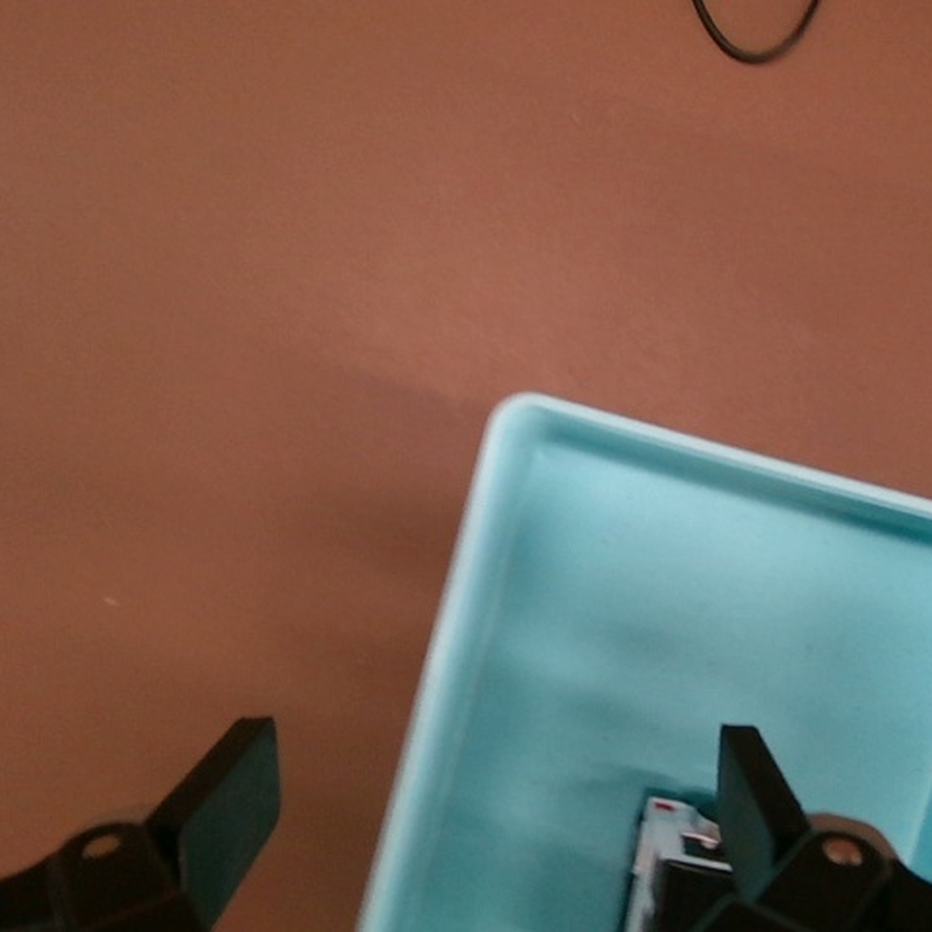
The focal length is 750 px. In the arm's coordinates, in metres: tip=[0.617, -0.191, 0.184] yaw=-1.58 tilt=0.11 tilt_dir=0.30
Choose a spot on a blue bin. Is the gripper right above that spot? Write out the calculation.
Blue bin: at (511, 641)
Going straight down, the gripper lands at: (541, 590)
Offset right in the picture ≈ -0.014 m
Offset up in the picture ≈ -0.024 m
Picture right, in the arm's axes = (cos(yaw), sin(yaw)) = (cos(-1.58), sin(-1.58)) = (-0.009, -1.000)
Picture up, in the arm's axes = (-sin(yaw), cos(yaw)) = (1.000, -0.009)
Move = offset right × picture right + offset up × picture up = -0.014 × (-0.009, -1.000) + (-0.024) × (1.000, -0.009) = (-0.024, 0.014) m
New position = tip + move = (0.617, -0.191) + (-0.024, 0.014) = (0.593, -0.177) m
Length of the move = √((-0.024)² + 0.014²) = 0.028 m
Lined up (within 0.02 m)? 0.028 ≥ 0.02, so no
